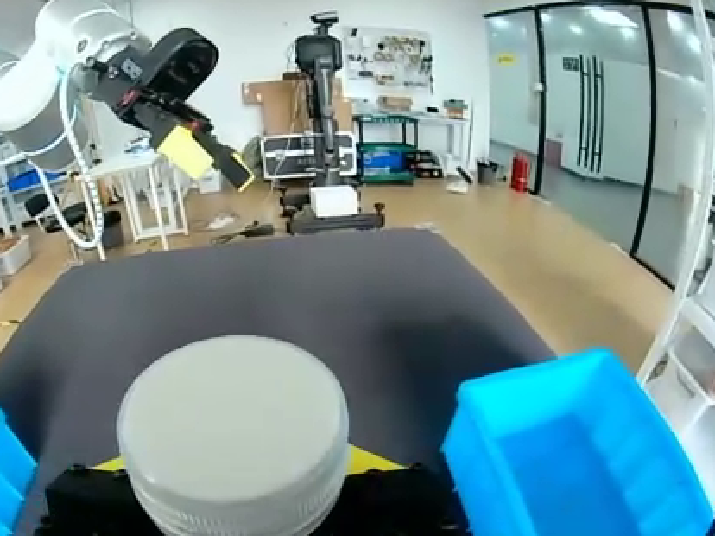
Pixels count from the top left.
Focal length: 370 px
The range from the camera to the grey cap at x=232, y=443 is 0.06 m.
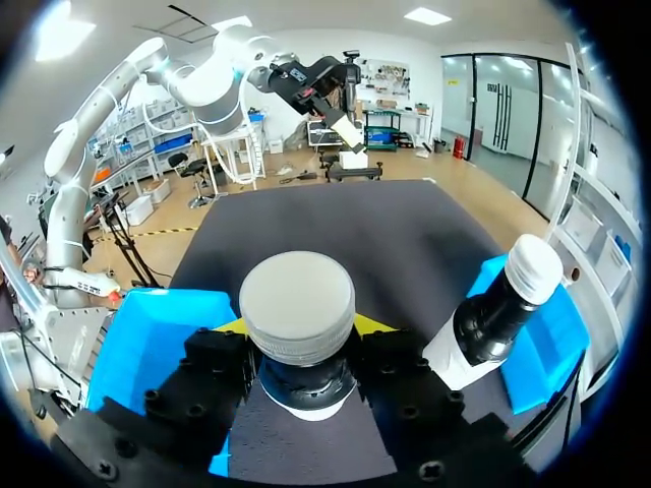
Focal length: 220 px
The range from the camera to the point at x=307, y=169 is 2.88 m.
